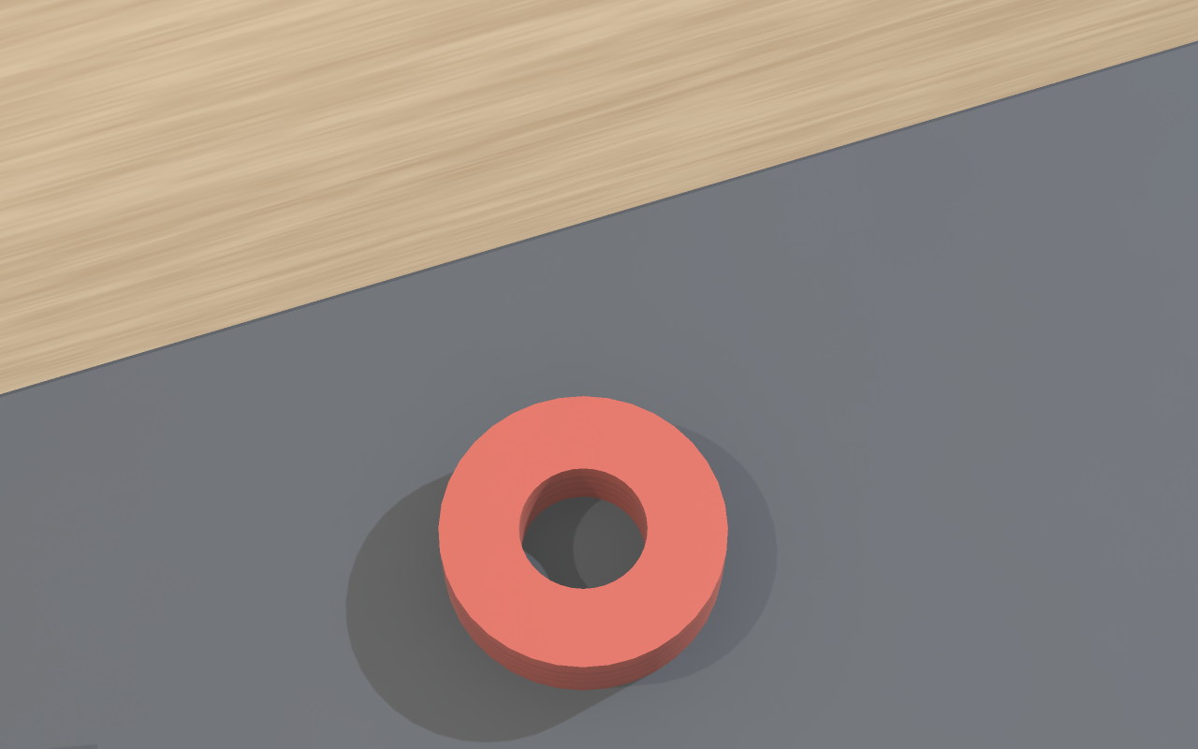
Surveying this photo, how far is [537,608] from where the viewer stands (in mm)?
536

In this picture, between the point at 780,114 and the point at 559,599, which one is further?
the point at 780,114

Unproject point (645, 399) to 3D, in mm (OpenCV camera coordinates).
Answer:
(12, 7, 581)

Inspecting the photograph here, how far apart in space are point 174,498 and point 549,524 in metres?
0.098

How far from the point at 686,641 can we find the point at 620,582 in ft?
0.079

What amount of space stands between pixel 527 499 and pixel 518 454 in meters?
0.012

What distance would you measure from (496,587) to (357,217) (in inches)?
24.58

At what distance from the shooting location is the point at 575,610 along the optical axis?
535mm

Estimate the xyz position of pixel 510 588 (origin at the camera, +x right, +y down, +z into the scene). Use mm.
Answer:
(-22, 52, 538)

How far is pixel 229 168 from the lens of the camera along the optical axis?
1059 millimetres

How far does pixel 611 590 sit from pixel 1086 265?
166mm

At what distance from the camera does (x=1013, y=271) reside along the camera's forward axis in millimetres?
598

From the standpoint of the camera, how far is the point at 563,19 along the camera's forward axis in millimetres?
1040

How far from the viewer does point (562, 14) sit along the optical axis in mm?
1037

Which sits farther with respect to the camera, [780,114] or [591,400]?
[780,114]

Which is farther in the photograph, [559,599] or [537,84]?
[537,84]

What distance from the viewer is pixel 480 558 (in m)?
0.541

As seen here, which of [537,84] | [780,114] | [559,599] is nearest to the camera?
[559,599]

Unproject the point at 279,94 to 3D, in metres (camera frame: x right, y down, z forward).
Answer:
(-0.148, -0.130, 1.017)

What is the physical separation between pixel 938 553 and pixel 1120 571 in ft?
0.153

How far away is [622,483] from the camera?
551 mm

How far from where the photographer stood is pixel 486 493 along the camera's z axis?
548mm

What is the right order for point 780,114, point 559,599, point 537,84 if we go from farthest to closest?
point 780,114
point 537,84
point 559,599
